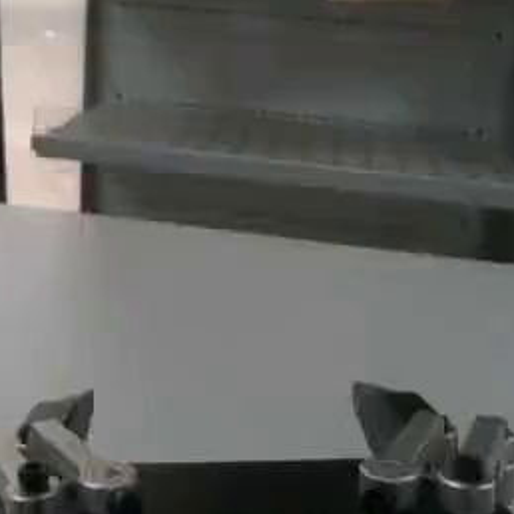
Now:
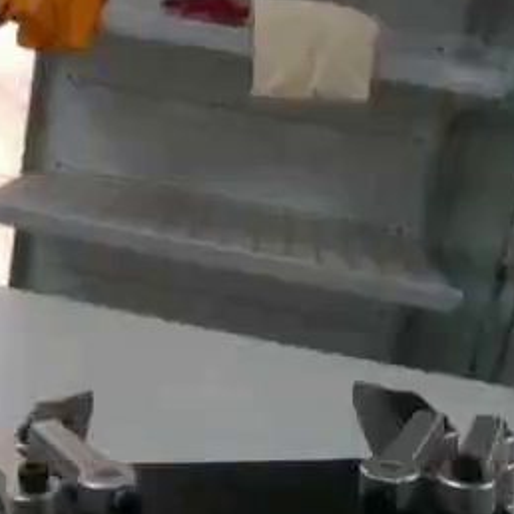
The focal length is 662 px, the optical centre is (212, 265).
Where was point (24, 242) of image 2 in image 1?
[91, 175]
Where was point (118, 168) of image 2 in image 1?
[181, 93]
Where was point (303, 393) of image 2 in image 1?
[442, 302]
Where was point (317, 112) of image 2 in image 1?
[388, 14]
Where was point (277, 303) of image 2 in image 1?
[355, 220]
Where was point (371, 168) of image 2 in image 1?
[448, 70]
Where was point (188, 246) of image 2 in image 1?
[267, 166]
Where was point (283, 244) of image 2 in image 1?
[364, 157]
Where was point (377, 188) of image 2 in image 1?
[455, 91]
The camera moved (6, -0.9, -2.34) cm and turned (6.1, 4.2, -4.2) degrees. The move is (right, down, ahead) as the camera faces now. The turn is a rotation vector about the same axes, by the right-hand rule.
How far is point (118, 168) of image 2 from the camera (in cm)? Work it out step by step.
In image 1: (181, 93)
Lens distortion: small
Without the rotation = (181, 93) rotated by (-6.1, -4.2, 4.2) degrees = (143, 162)
Parallax in x = 143 - 118 = 25 px
Pixels from centre = 143 - 212 = -69 px
Depth = (focal length * move right - pixels from centre * move ahead) / parallax = (662 * 6 - (-69) * (-2.34)) / 25 = (3972 - 161.46) / 25 = 3810.54 / 25 = 152.4 cm
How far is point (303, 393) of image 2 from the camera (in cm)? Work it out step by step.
In image 1: (442, 302)
Lens distortion: small
Without the rotation = (442, 302) rotated by (-6.1, -4.2, 4.2) degrees = (386, 387)
Parallax in x = 386 - 303 = 83 px
Pixels from centre = 386 - 212 = 174 px
Depth = (focal length * move right - pixels from centre * move ahead) / parallax = (662 * 6 - 174 * (-2.34)) / 83 = (3972 - (-407.16)) / 83 = 4379.16 / 83 = 52.8 cm
